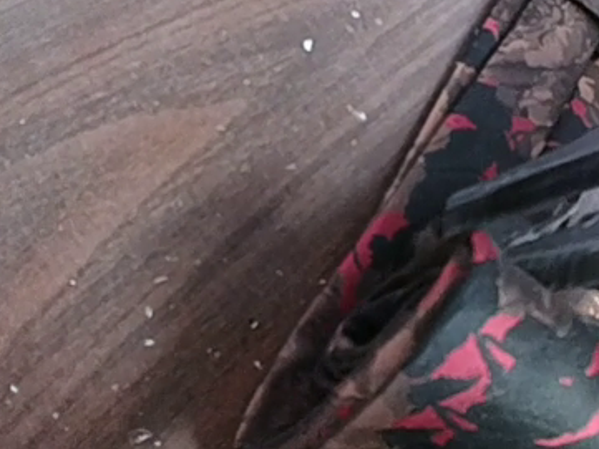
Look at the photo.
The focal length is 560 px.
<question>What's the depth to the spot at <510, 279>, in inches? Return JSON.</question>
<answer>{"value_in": 3.1}</answer>
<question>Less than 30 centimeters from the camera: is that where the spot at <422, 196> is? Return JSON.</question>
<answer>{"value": true}</answer>
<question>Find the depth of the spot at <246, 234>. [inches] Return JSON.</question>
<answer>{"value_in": 5.4}</answer>
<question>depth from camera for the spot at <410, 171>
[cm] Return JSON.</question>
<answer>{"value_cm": 14.7}</answer>
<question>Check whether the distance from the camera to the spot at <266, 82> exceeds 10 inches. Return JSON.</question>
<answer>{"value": false}</answer>
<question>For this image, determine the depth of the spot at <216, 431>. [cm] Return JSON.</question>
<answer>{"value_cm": 12.2}</answer>
